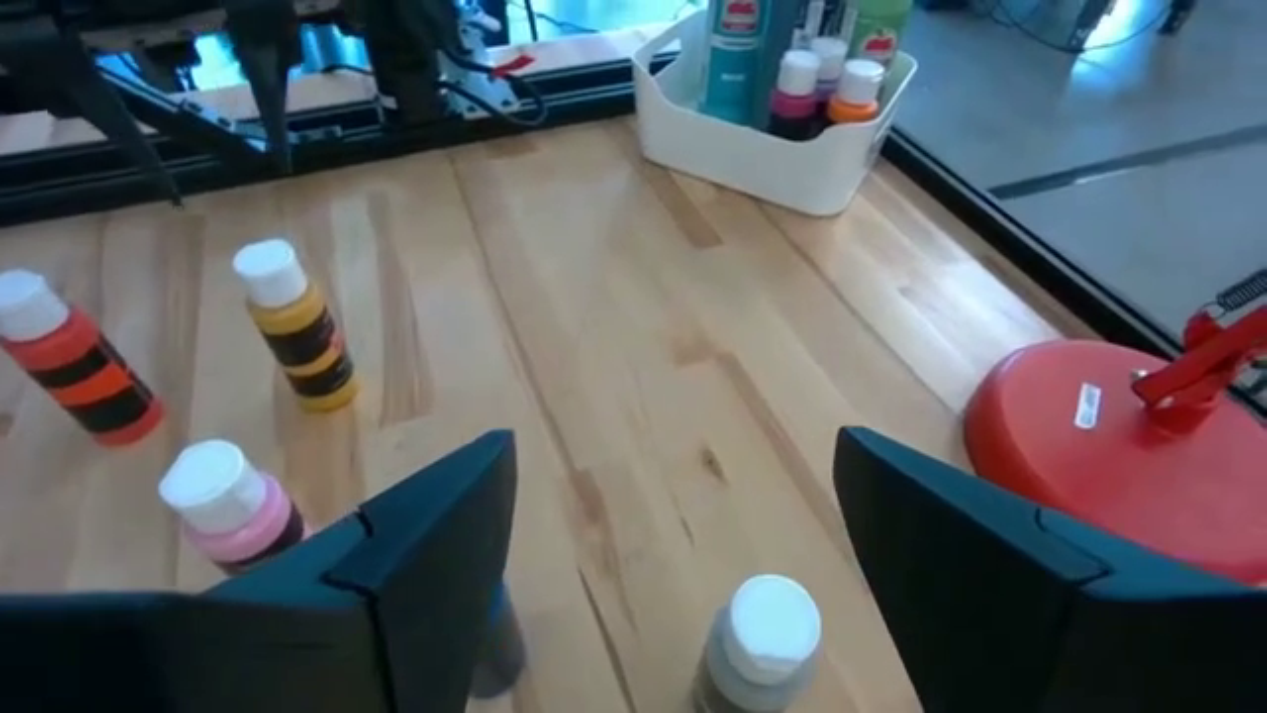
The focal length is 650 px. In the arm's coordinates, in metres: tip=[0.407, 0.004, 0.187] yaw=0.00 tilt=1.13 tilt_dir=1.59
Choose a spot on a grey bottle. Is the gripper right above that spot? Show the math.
Grey bottle: pixel (753, 644)
Going straight down, the gripper lands: below the image
Error right in the image: about 0.021 m
Error up in the image: about 0.005 m
Image right, in the arm's axes = (cos(yaw), sin(yaw)) = (cos(0.00), sin(0.00)) = (1.000, 0.000)
Image up, in the arm's axes = (-sin(yaw), cos(yaw)) = (0.000, 1.000)
Move = error right * image right + error up * image up = 0.021 * (1.000, 0.000) + 0.005 * (0.000, 1.000) = (0.021, 0.005) m
Target = tip + move = (0.407, 0.004) + (0.021, 0.005) = (0.428, 0.009) m
Length of the move = sqrt(0.021^2 + 0.005^2) = 0.022 m
Lined up (within 0.02 m)? 0.022 >= 0.02, so no
